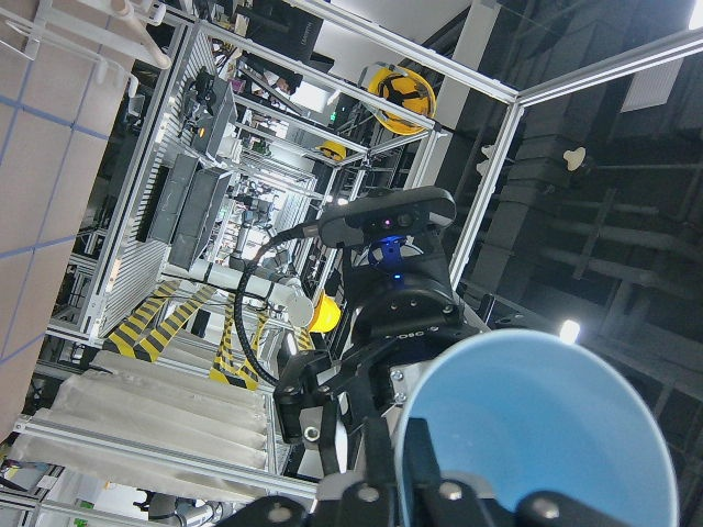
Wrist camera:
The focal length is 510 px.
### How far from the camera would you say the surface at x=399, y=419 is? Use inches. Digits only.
5.8

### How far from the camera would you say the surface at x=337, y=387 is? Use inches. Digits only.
9.9

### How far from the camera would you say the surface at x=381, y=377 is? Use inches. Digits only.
10.4

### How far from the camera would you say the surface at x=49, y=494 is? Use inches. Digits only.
78.4

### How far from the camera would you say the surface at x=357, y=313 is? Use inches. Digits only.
12.1

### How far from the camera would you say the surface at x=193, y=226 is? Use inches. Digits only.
77.3

